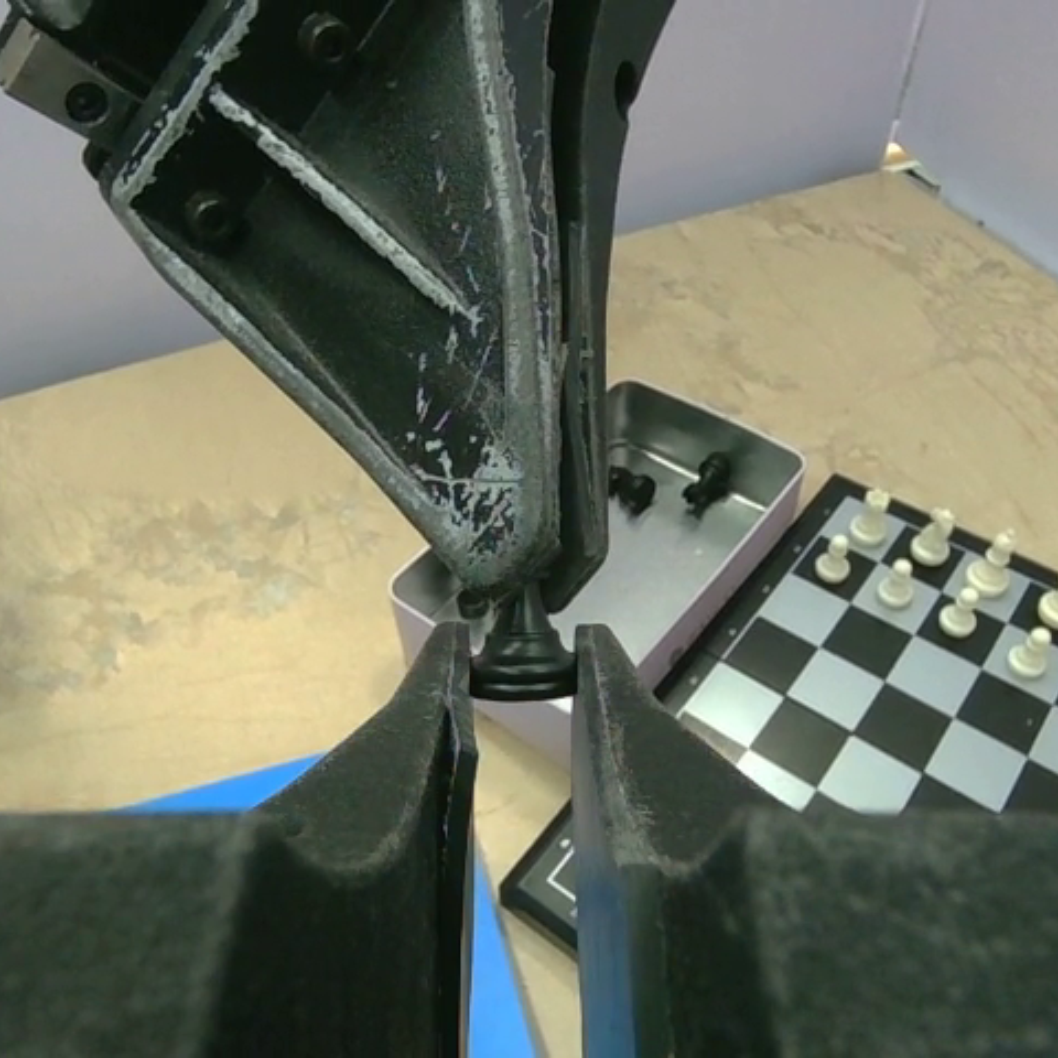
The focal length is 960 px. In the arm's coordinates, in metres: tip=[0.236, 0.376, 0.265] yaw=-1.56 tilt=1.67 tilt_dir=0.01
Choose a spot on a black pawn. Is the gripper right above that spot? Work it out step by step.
Black pawn: pixel (527, 662)
Going straight down, the gripper lands at: (525, 642)
Gap right in the image ≈ 0.002 m
Gap up in the image ≈ -0.017 m
Image right, in the arm's axes = (cos(yaw), sin(yaw)) = (cos(-1.56), sin(-1.56)) = (0.011, -1.000)
Image up, in the arm's axes = (-sin(yaw), cos(yaw)) = (1.000, 0.011)
Move = gap right × image right + gap up × image up = 0.002 × (0.011, -1.000) + (-0.017) × (1.000, 0.011) = (-0.017, -0.002) m
Goal = tip + move = (0.236, 0.376) + (-0.017, -0.002) = (0.219, 0.374) m
Distance to move = √((-0.017)² + (-0.002)²) = 0.017 m
Lined up (within 0.02 m)? 0.017 < 0.02, so yes
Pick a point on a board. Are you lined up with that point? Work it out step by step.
Board: pixel (871, 715)
Going straight down, the gripper lands at: (525, 642)
Gap right in the image ≈ 0.137 m
Gap up in the image ≈ 0.141 m, after correcting for the viewing angle (in raw pixels, the point is below the landing spot)
Image right, in the arm's axes = (cos(yaw), sin(yaw)) = (cos(-1.56), sin(-1.56)) = (0.011, -1.000)
Image up, in the arm's axes = (-sin(yaw), cos(yaw)) = (1.000, 0.011)
Move = gap right × image right + gap up × image up = 0.137 × (0.011, -1.000) + 0.141 × (1.000, 0.011) = (0.143, -0.135) m
Goal = tip + move = (0.236, 0.376) + (0.143, -0.135) = (0.379, 0.241) m
Distance to move = √(0.143² + (-0.135)²) = 0.197 m
Lined up (within 0.02 m)? 0.197 ≥ 0.02, so no
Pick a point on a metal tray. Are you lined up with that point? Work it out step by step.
Metal tray: pixel (664, 578)
Going straight down, the gripper lands at: (525, 642)
Gap right in the image ≈ 0.058 m
Gap up in the image ≈ 0.234 m
Image right, in the arm's axes = (cos(yaw), sin(yaw)) = (cos(-1.56), sin(-1.56)) = (0.011, -1.000)
Image up, in the arm's axes = (-sin(yaw), cos(yaw)) = (1.000, 0.011)
Move = gap right × image right + gap up × image up = 0.058 × (0.011, -1.000) + 0.234 × (1.000, 0.011) = (0.235, -0.055) m
Goal = tip + move = (0.236, 0.376) + (0.235, -0.055) = (0.471, 0.321) m
Distance to move = √(0.235² + (-0.055)²) = 0.241 m
Lined up (within 0.02 m)? 0.241 ≥ 0.02, so no
